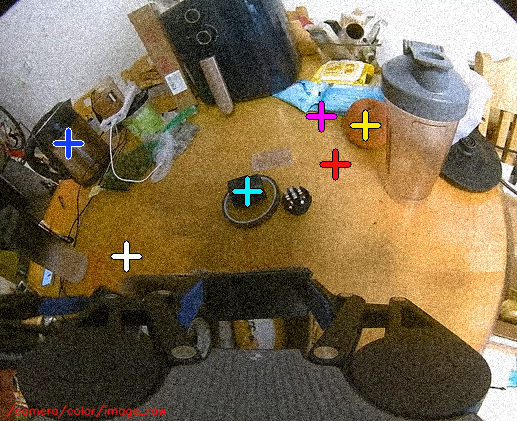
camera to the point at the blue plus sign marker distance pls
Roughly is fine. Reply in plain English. Judging by eye, the point at the blue plus sign marker is 0.50 m from the camera.
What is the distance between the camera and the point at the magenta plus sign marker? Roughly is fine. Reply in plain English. The point at the magenta plus sign marker sits 0.41 m from the camera.
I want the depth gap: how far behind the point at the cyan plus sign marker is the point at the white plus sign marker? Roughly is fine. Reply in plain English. Behind the point at the cyan plus sign marker, at a greater camera distance, sits the point at the white plus sign marker, by 0.07 m.
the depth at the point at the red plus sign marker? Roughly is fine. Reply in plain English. The camera sees the point at the red plus sign marker at a depth of 0.35 m.
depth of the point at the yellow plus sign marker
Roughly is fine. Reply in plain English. The camera's distance to the point at the yellow plus sign marker comes out to 0.30 m.
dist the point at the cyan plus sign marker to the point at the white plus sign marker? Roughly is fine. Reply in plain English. The estimated distance from the point at the white plus sign marker to the point at the cyan plus sign marker is 0.26 m.
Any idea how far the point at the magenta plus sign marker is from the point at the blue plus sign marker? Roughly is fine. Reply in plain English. The direct distance between the point at the magenta plus sign marker and the point at the blue plus sign marker works out to 0.66 m.
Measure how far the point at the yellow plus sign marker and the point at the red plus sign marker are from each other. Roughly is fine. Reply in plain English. From the point at the yellow plus sign marker to the point at the red plus sign marker it is 0.08 m.
